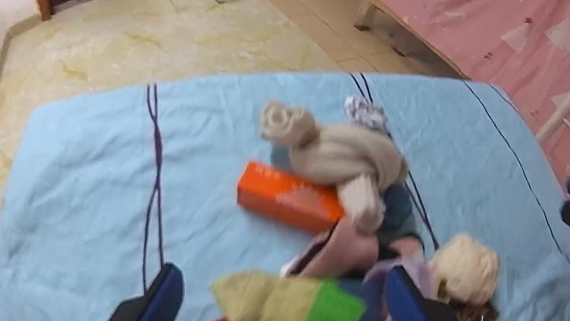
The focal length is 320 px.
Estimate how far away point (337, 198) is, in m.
0.21
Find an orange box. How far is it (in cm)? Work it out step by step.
Position in the image: (279, 194)
Edges: (283, 221), (298, 177)
Size in the image = sqrt((298 - 283)^2 + (221 - 177)^2) = 46 px
Actual size ≈ 3.2 cm
Depth = focal length * actual size / size in the image = 320 * 3.2 / 46 = 22.3 cm
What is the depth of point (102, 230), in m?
0.20
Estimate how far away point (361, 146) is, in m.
0.19
